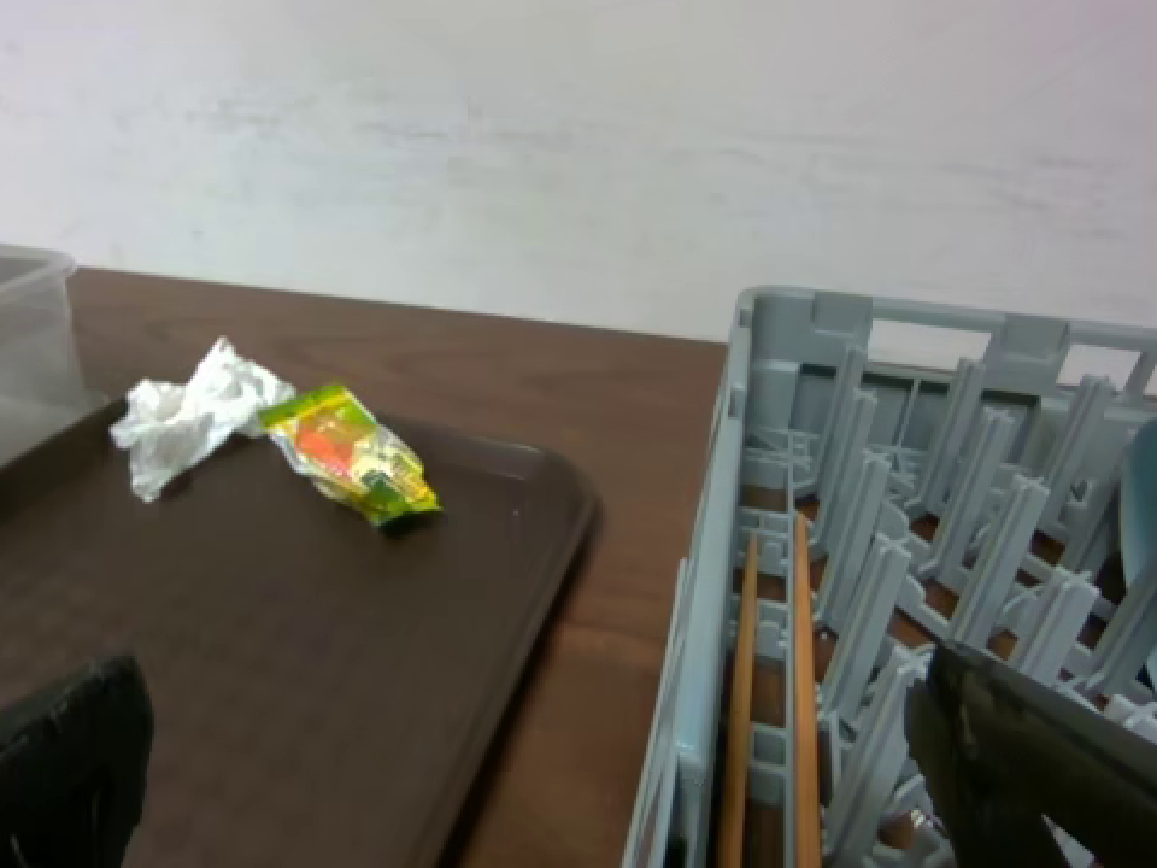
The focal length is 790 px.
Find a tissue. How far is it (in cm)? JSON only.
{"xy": [179, 420], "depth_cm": 42.9}
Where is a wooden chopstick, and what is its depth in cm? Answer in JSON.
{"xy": [736, 763], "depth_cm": 26.0}
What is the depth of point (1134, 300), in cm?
51.0
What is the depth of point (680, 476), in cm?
43.6
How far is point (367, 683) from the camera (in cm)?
30.4
